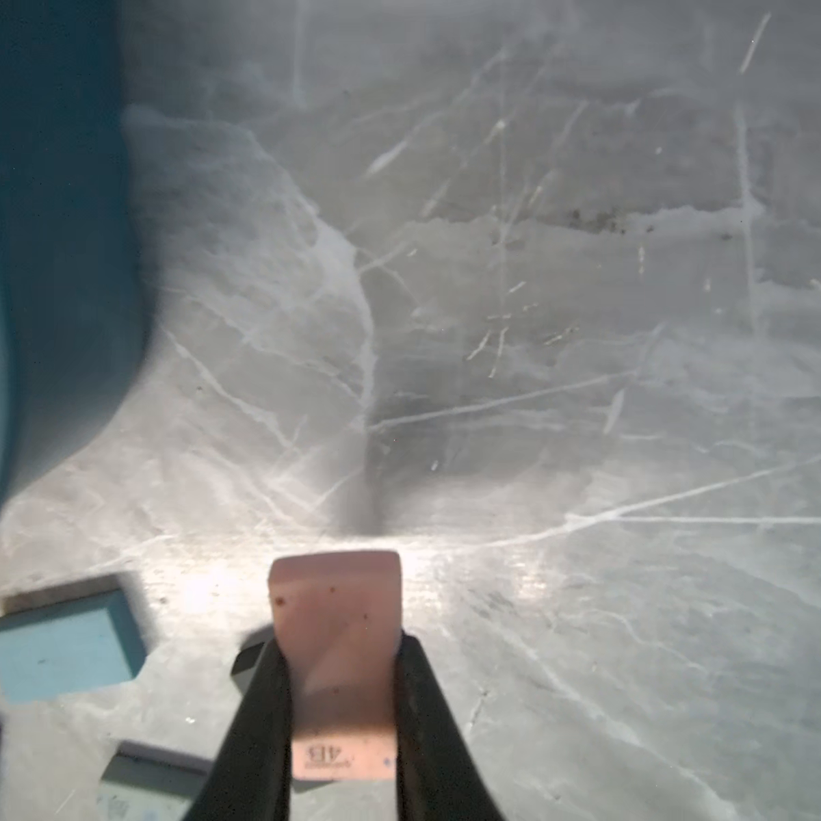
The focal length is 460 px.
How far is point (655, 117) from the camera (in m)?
0.109
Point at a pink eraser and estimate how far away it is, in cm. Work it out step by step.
Pixel: (335, 594)
Endpoints: (334, 553), (334, 779)
Apparent size = 779 - 553 = 226 px
Real size: about 4.3 cm
Distance from the camera = focal length * real size / apparent size = 460 * 4.3 / 226 = 8.8 cm
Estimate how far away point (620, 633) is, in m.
0.137
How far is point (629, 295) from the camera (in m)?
0.118
